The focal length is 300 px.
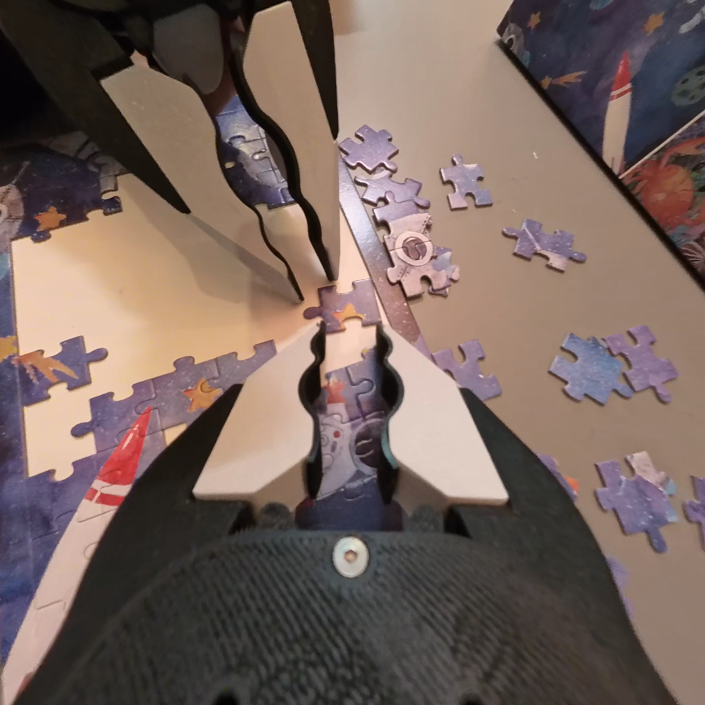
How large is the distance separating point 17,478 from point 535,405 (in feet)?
0.832

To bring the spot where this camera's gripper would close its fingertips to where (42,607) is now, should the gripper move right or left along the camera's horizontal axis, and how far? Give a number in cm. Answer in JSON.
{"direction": "left", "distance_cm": 13.1}

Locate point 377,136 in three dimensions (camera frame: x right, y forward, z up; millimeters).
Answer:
(17, 200, 146)

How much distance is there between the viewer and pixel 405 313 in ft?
0.545

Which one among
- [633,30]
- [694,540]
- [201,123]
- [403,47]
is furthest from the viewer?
[403,47]

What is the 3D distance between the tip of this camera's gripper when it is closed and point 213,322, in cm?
7.6

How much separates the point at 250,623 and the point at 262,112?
14.6 cm

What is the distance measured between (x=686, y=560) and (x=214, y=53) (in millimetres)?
298

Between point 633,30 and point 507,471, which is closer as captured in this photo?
point 507,471

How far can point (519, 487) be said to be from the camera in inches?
2.56

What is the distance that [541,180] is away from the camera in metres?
0.194

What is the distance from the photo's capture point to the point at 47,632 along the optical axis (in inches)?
4.81

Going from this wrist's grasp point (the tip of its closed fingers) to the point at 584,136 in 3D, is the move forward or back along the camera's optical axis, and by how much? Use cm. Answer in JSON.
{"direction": "forward", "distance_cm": 4.6}

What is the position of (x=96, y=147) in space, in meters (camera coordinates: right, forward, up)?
(-0.165, 0.191, 0.132)

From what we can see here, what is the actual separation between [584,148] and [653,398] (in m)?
0.170

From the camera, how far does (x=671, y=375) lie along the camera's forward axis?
0.158m

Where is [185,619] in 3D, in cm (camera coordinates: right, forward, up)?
(-2.4, 4.3, -3.9)

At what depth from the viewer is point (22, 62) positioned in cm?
18.2

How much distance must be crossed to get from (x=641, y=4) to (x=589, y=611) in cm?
29.0

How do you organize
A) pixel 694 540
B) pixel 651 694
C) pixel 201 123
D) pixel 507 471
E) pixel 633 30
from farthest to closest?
pixel 633 30
pixel 694 540
pixel 201 123
pixel 507 471
pixel 651 694

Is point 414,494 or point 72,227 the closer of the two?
point 414,494

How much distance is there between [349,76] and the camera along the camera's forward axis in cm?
21.5

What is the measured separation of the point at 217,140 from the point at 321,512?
0.160 meters

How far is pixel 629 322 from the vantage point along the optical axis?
16.8cm

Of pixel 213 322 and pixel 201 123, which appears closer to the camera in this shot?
pixel 201 123

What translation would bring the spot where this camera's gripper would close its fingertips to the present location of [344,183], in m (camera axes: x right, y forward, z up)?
(-0.005, 0.037, 0.094)

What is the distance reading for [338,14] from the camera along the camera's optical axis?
23.3 cm
